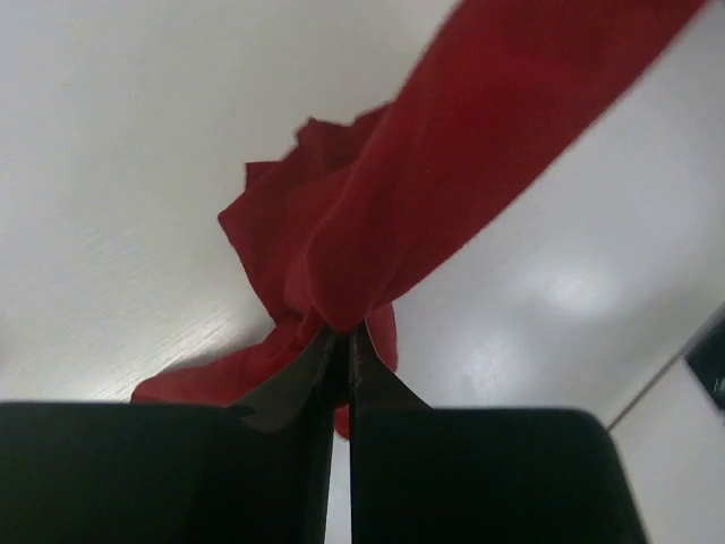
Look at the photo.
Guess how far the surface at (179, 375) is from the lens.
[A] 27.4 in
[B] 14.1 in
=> [B]
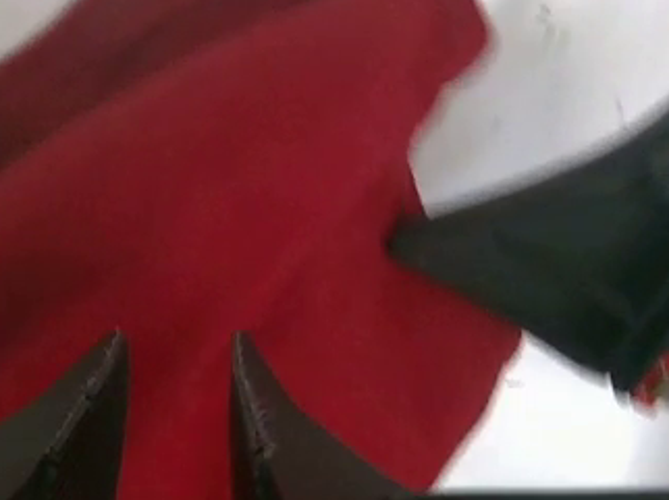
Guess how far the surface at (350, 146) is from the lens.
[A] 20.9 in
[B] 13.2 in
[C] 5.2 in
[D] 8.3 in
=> [D]
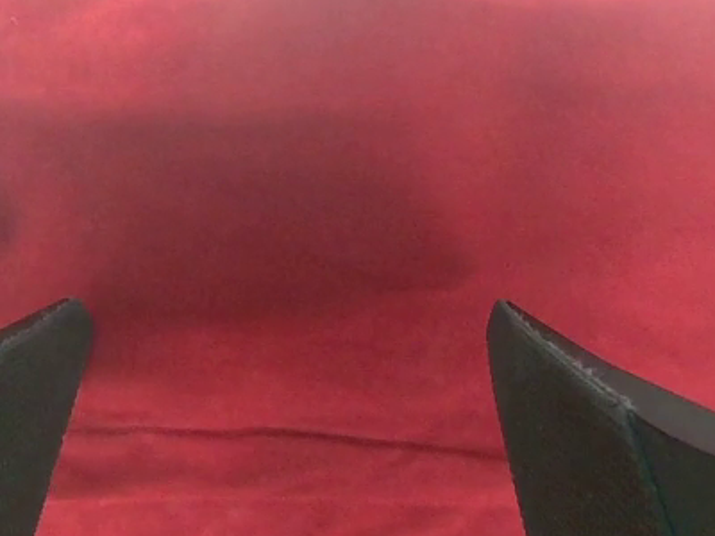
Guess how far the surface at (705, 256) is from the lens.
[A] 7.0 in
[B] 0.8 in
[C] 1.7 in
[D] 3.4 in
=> [A]
